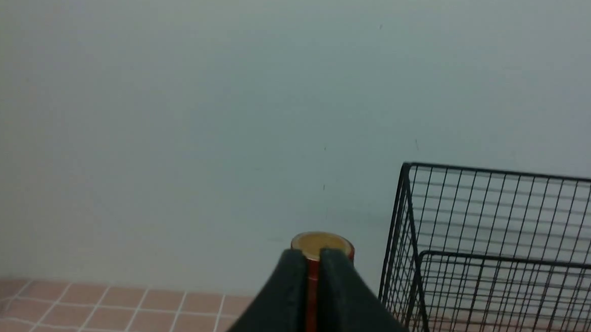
(1) How far do you reckon the spot at pixel (x=456, y=247) is from the spot at pixel (x=284, y=48)?
[1] 591 mm
[2] 2101 mm
[3] 1115 mm
[4] 314 mm
Solution: [4] 314 mm
(2) How far is it from the spot at pixel (x=323, y=269) over to the spot at pixel (x=422, y=57)?
[1] 406 mm
[2] 845 mm
Solution: [1] 406 mm
(3) how far between the spot at pixel (x=7, y=137) and the spot at pixel (x=529, y=328)
[1] 646 mm
[2] 305 mm
[3] 144 mm
[4] 68 mm
Solution: [1] 646 mm
(4) From where this photo was taken, how far away is the spot at pixel (x=237, y=176)?
[1] 1049 mm
[2] 524 mm
[3] 4214 mm
[4] 2103 mm
Solution: [2] 524 mm
(5) between the spot at pixel (x=323, y=269) and the spot at pixel (x=422, y=57) which is further from camera
[1] the spot at pixel (x=422, y=57)
[2] the spot at pixel (x=323, y=269)
Solution: [1] the spot at pixel (x=422, y=57)
(6) does the spot at pixel (x=284, y=48) sit further than 900 mm away from the lens
[1] Yes
[2] No
Solution: [2] No
(7) How far into the scene is the spot at pixel (x=529, y=328), counting from the camera?
[1] 555 mm
[2] 286 mm
Solution: [1] 555 mm
(8) Depth of the spot at pixel (x=7, y=137) from the viewer?
[1] 118 mm
[2] 509 mm
[3] 245 mm
Solution: [2] 509 mm
